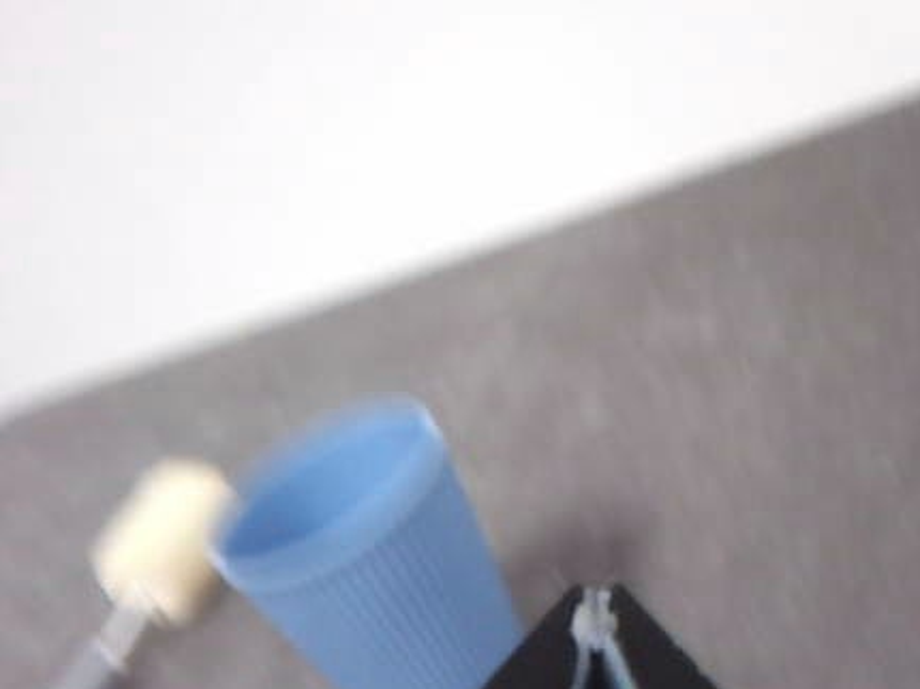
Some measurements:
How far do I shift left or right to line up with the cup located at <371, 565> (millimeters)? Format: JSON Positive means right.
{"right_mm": -68}
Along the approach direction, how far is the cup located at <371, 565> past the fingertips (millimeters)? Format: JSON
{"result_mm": 140}
